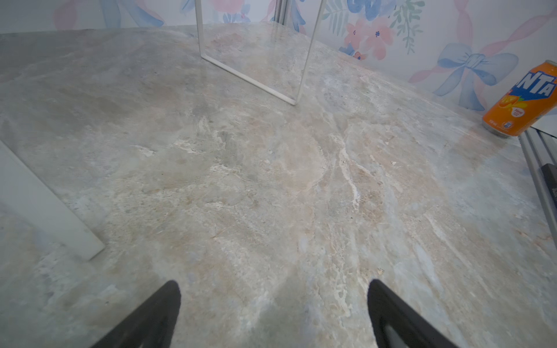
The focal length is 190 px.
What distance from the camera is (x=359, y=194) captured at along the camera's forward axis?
213 millimetres

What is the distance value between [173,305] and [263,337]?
6.1cm

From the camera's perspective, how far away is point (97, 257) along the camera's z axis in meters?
0.127

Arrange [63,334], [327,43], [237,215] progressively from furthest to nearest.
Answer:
[327,43]
[237,215]
[63,334]

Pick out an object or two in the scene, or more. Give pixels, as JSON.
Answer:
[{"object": "orange soda can", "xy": [521, 99]}]

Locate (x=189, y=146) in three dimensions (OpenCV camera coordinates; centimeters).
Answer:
(-9.1, -3.1, 20.8)

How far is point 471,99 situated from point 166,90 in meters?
0.701

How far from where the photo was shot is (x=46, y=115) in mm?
197

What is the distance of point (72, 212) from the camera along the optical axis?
14.0cm

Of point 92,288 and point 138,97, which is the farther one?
point 138,97

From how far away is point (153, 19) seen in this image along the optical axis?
1.420 feet

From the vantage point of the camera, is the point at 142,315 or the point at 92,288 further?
the point at 92,288

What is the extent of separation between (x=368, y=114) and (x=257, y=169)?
24.8 centimetres

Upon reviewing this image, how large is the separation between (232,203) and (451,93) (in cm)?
65.8

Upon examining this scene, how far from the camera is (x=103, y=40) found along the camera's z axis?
1.072 ft

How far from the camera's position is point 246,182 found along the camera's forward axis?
0.193 meters

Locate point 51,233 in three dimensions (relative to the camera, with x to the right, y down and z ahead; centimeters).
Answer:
(-14.9, 3.5, 13.1)

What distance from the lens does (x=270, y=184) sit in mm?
198
